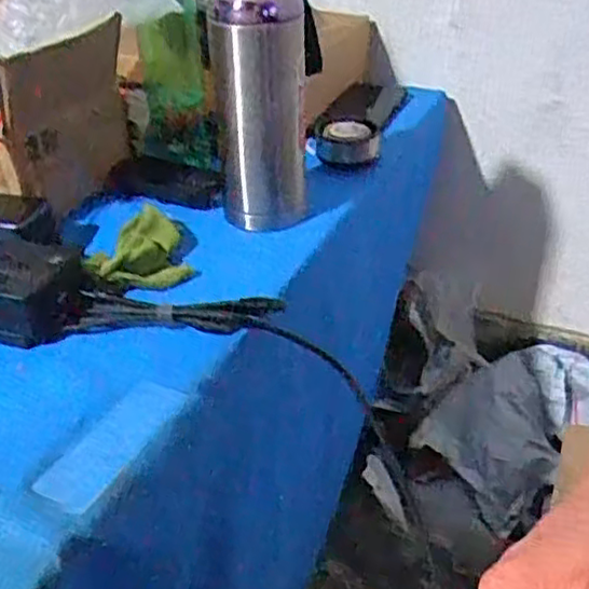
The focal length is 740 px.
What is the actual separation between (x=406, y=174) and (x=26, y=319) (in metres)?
0.563

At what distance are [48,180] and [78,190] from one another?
33 millimetres

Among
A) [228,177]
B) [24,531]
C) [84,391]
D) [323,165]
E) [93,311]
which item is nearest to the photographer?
[24,531]

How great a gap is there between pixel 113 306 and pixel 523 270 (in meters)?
0.696

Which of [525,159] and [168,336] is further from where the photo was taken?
[525,159]

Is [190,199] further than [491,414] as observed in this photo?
No

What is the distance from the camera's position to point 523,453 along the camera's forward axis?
3.463 feet

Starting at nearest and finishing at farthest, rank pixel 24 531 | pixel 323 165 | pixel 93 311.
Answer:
1. pixel 24 531
2. pixel 93 311
3. pixel 323 165

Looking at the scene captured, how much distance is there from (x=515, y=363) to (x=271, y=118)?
1.949 feet

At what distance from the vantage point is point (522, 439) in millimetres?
1059

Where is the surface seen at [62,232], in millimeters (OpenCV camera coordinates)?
(-203, -54, 649)

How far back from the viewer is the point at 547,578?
269mm

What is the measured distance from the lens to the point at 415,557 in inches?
40.39

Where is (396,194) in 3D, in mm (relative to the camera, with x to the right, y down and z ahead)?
(133, -130, 977)

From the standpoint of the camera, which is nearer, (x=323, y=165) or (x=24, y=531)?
(x=24, y=531)

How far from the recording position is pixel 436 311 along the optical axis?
105.5 centimetres

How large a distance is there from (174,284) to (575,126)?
58.0cm

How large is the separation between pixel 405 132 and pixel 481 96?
9.49 inches

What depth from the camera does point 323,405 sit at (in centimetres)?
60.0

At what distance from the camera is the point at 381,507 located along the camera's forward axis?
104.2 centimetres

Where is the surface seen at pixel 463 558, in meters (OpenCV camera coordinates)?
(0.236, 0.369, 1.024)

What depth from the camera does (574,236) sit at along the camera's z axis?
105.4 centimetres

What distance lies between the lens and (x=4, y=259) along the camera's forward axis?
0.574 m
